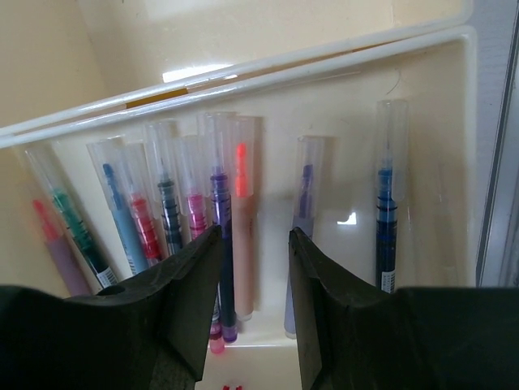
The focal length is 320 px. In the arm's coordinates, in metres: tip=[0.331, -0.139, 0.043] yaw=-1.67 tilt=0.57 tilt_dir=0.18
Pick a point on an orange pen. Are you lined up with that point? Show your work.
Orange pen: at (242, 202)
Spot straight below the gripper: (263, 214)
Error right in the picture ~ -0.010 m
Error up in the picture ~ 0.008 m
Picture right, in the arm's axes = (cos(yaw), sin(yaw)) = (cos(-1.67), sin(-1.67)) = (-0.099, -0.995)
Picture up, in the arm's axes = (-sin(yaw), cos(yaw)) = (0.995, -0.099)
Move = error right * picture right + error up * picture up = -0.010 * (-0.099, -0.995) + 0.008 * (0.995, -0.099) = (0.009, 0.009) m
Target = tip + move = (0.331, -0.139) + (0.009, 0.009) = (0.340, -0.130) m
Distance to move = sqrt(0.009**2 + 0.009**2) = 0.013 m
Lined up (within 0.02 m)? 0.013 < 0.02, so yes
